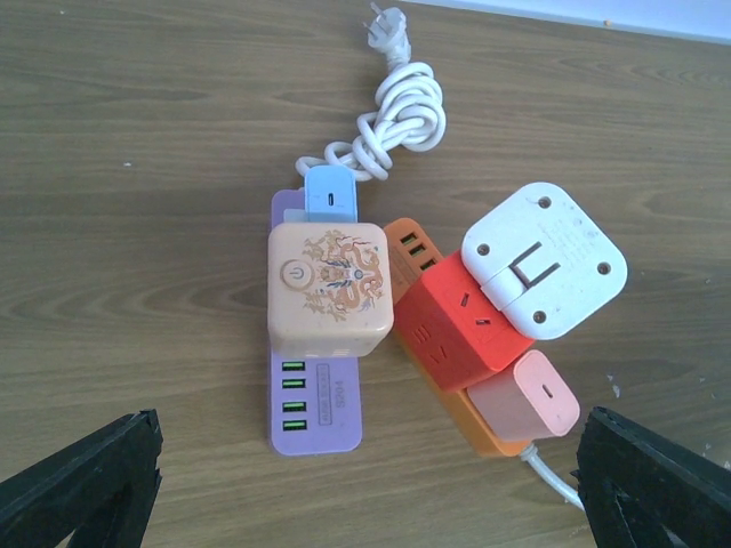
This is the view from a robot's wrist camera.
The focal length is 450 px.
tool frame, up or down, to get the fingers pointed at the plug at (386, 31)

Up.

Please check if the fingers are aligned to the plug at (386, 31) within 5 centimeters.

No.

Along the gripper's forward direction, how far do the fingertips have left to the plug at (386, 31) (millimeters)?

328 millimeters.

